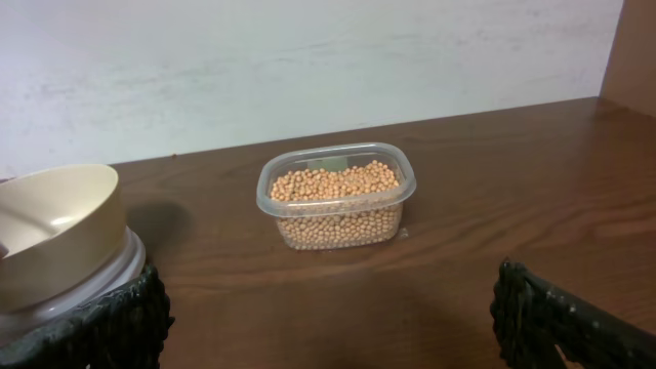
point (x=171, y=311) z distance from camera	309 millimetres
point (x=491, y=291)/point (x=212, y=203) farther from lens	point (x=212, y=203)
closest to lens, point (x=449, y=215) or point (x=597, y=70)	point (x=449, y=215)
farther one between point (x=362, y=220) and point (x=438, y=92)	point (x=438, y=92)
